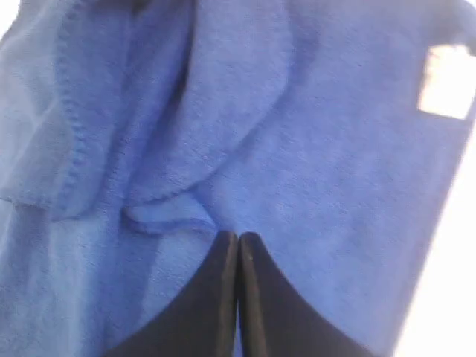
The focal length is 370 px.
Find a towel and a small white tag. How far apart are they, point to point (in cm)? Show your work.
Towel: at (335, 193), depth ≈ 16.2 cm
Small white tag: at (446, 82), depth ≈ 14.9 cm
Difference across the image ≈ 6.1 cm
Depth difference = 16.2 - 14.9 = 1.3 cm
Straight-line distance = √(difference across the image² + depth difference²) = √(6.1² + 1.3²) = 6.2 cm
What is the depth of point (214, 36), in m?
0.166
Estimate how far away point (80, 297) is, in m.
0.182
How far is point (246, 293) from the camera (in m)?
0.083
